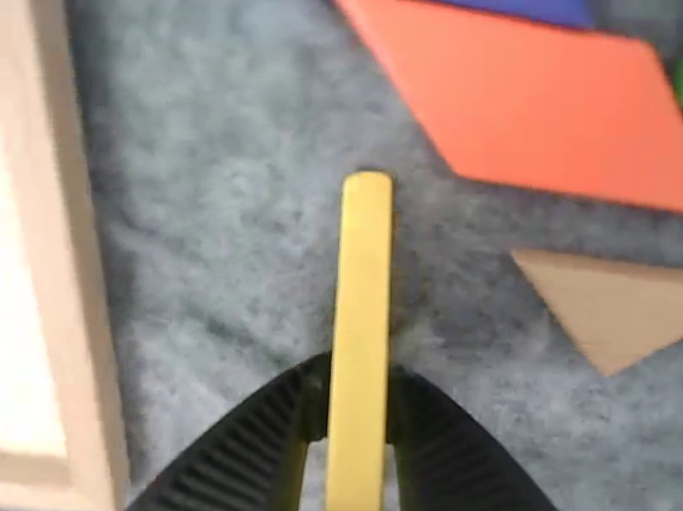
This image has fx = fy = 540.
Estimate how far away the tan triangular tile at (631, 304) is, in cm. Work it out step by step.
True size ≈ 2.1 cm
Edge pixels: (623, 368), (637, 264)
Size in pixels = √((637 - 623)² + (368 - 264)²) = 105 px
Distance from the camera = focal length · true size / size in pixels = 540 · 2.1 / 105 = 10.8 cm
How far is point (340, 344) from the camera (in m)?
0.096
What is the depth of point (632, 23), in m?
0.087
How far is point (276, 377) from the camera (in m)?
0.111
